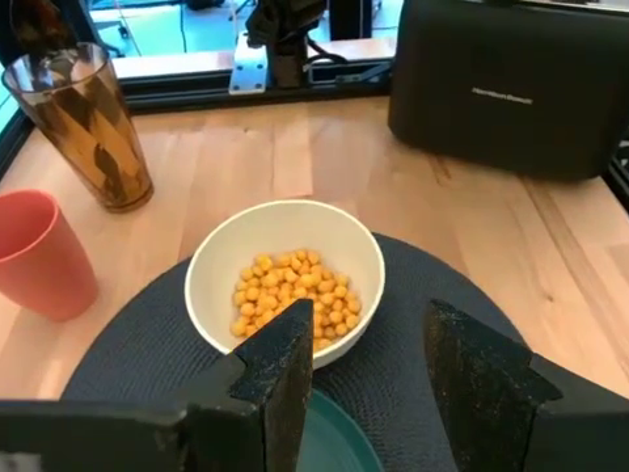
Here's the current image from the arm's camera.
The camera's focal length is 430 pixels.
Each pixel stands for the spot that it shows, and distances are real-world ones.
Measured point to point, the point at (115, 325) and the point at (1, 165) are 0.31 m apart.
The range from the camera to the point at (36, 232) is 0.38 m.
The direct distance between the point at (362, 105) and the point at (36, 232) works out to 0.42 m.
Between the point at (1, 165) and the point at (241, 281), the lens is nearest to the point at (241, 281).
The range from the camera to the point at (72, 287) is 0.37 m.
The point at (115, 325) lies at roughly 0.38 m from the camera.
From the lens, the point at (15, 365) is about 0.37 m away.
